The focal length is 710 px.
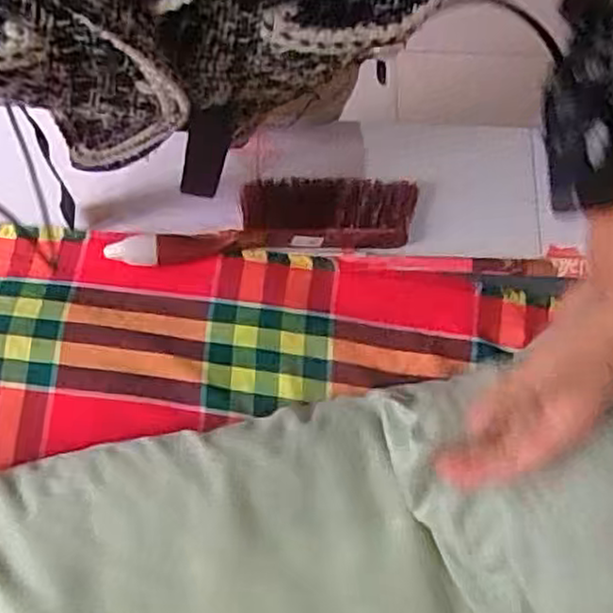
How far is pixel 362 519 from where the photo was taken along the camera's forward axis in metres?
0.507

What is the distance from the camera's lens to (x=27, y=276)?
2.239ft

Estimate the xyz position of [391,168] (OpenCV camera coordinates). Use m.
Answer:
(0.092, -0.152, 0.779)

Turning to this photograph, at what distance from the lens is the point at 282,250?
2.339 feet

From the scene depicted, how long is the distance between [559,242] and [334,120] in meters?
0.274

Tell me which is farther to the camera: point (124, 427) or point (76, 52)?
point (124, 427)

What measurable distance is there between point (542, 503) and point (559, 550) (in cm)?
2.9

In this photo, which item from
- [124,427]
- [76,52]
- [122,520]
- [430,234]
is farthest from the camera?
[430,234]

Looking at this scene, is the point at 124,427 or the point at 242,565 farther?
the point at 124,427

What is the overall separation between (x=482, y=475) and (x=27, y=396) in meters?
0.401

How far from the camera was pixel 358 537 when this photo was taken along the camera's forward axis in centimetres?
50.0

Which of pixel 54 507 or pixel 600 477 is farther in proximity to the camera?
pixel 54 507

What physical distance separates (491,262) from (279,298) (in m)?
0.227

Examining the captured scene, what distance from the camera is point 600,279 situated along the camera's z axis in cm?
41.6

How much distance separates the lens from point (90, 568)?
0.491m

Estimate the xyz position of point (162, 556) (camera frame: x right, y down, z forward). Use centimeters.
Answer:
(-10.0, 17.3, 49.3)

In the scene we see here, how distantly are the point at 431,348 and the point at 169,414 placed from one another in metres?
0.254

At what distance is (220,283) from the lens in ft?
2.271

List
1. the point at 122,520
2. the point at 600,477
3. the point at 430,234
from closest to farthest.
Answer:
the point at 600,477 < the point at 122,520 < the point at 430,234

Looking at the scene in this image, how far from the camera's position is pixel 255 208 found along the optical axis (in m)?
0.713

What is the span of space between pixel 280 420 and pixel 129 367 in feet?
0.573

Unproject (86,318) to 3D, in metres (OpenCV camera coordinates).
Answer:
(-0.209, 0.012, 0.660)

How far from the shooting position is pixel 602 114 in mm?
393
